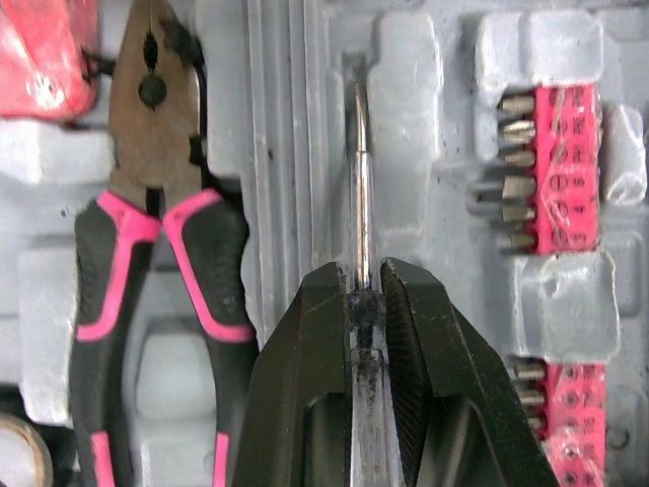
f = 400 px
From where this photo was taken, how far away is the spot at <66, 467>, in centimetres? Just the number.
12.2
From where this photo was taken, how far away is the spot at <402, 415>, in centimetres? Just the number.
7.5
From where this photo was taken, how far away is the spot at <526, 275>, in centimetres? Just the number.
11.6
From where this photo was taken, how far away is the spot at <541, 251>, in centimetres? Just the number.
11.5
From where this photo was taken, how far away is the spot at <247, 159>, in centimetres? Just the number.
11.5
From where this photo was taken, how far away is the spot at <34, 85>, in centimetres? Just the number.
11.3
